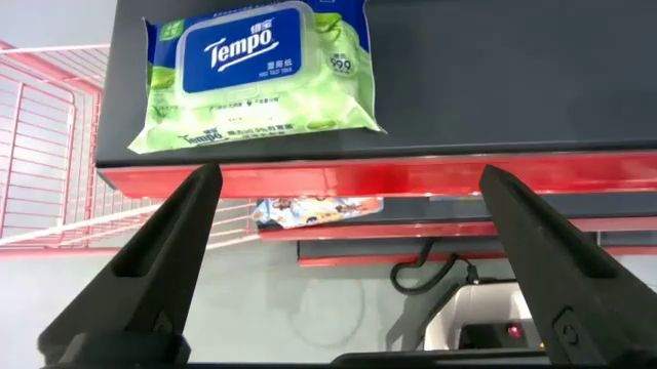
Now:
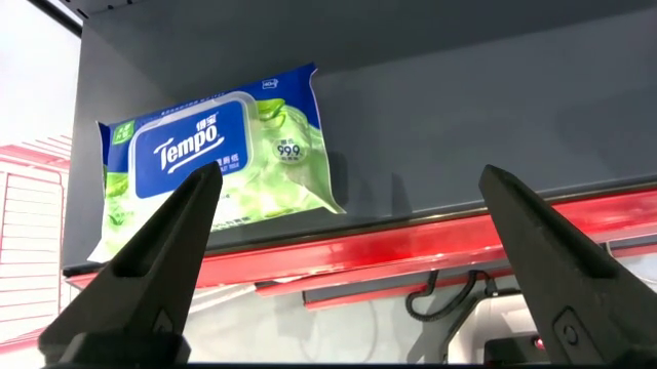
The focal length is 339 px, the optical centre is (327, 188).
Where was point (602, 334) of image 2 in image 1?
on the gripper
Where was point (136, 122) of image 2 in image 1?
[185, 21]
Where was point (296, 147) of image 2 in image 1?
[347, 62]
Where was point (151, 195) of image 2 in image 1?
[198, 90]
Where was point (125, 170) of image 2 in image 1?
[172, 66]
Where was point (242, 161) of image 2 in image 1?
[295, 66]
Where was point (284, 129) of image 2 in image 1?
[338, 44]
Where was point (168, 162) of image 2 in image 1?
[219, 61]
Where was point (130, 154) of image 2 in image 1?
[179, 50]
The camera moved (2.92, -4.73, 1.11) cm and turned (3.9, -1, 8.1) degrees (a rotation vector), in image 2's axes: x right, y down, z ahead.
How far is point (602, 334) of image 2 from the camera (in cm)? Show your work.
Same point in image 1: it moves with the camera, so can't triangulate
Estimated depth ≈ 6.9 cm
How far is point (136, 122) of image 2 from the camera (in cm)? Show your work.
Same point in image 1: (185, 21)
Lens distortion: small
With the camera's turn undone = (185, 21) rotated by (-3.9, 1, -8.1) degrees = (176, 70)
Shift in y = 70 − 122 = -52 px
Pixels from centre = 70 − 188 = -118 px
Depth = (focal length × move down − pixels from centre × move ahead) ÷ shift = (339 × (-4.73) − (-118) × 1.11) ÷ (-52) = (-1603.47 − (-130.98)) ÷ (-52) = -1472.49 ÷ (-52) = 28.3 cm
